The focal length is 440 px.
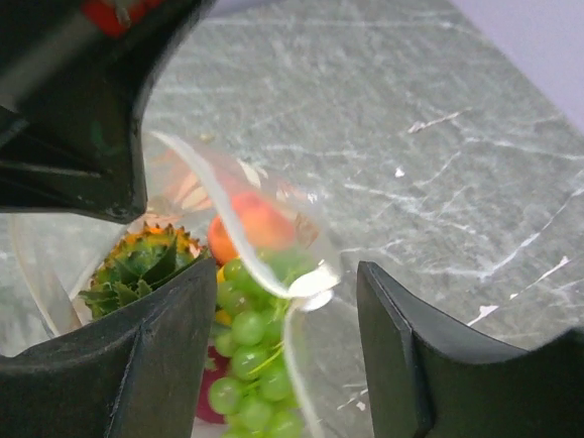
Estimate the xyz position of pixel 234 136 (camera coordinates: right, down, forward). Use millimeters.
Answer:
(-66, -95, 510)

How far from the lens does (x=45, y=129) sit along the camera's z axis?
0.132m

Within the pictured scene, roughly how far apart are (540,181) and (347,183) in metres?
0.242

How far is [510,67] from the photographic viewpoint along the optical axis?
0.614 metres

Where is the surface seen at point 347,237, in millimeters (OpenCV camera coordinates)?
(59, 20, 463)

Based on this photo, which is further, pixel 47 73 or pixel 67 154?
pixel 67 154

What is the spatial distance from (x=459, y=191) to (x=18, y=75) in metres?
0.484

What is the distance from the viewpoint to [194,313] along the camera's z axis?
0.389 feet

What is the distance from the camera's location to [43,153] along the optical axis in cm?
13.8

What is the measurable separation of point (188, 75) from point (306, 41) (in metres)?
0.169

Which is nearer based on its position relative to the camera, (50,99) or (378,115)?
(50,99)

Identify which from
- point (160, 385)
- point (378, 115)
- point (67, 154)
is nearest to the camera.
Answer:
point (160, 385)

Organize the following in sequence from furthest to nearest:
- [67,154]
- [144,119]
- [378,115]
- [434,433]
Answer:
[378,115] > [144,119] > [67,154] > [434,433]

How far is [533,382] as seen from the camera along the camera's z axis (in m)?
0.041

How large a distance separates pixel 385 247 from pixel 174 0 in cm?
39.5

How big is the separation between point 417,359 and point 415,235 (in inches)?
16.29

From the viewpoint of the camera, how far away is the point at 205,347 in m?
0.132

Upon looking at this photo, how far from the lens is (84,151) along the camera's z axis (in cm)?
14.4

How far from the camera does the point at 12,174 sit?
142 mm

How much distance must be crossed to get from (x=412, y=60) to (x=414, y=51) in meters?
0.017

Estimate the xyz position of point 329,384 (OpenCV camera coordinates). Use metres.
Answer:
(0.034, 0.148, 0.392)

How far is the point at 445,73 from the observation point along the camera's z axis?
59.5 cm

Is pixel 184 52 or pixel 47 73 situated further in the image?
pixel 184 52
